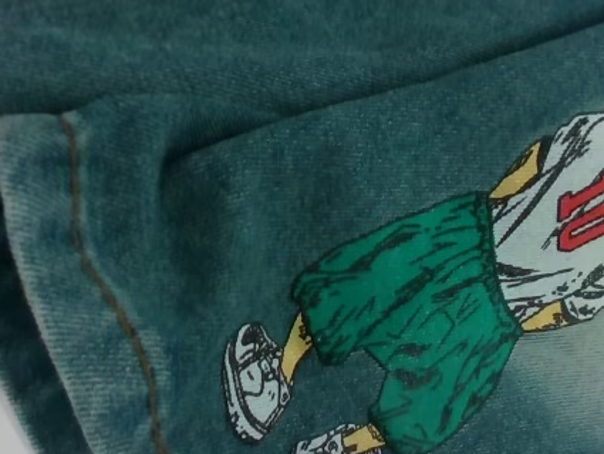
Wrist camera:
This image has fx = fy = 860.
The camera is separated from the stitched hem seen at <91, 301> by 161 mm.
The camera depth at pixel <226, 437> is 183 mm.
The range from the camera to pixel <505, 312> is 226 mm.
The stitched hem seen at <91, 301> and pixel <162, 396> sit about 24 mm from each other.
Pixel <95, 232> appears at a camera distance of 163 mm.
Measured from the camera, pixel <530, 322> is 230 mm away.
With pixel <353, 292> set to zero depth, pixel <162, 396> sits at -31 mm.
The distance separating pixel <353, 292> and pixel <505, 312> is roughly 49 mm.
